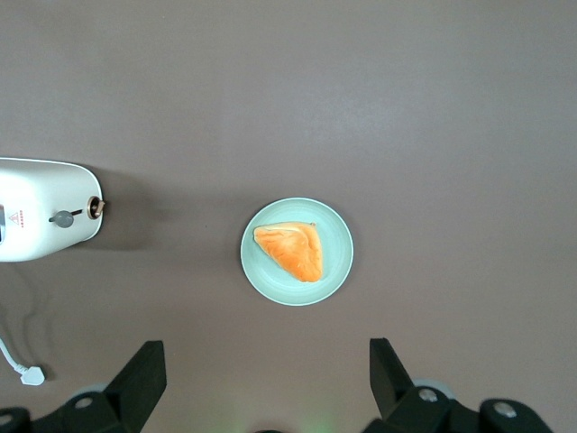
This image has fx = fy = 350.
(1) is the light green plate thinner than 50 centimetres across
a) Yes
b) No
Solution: a) Yes
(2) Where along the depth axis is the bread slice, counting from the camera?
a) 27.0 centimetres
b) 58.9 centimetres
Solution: b) 58.9 centimetres
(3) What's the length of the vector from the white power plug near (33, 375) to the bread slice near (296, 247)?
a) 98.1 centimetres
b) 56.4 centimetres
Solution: b) 56.4 centimetres
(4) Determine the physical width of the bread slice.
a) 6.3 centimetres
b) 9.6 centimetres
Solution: b) 9.6 centimetres
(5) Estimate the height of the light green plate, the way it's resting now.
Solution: 1.8 centimetres
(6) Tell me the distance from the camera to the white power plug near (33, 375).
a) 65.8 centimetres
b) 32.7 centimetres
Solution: a) 65.8 centimetres
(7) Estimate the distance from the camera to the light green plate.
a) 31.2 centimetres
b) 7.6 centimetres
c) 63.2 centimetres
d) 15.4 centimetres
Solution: c) 63.2 centimetres
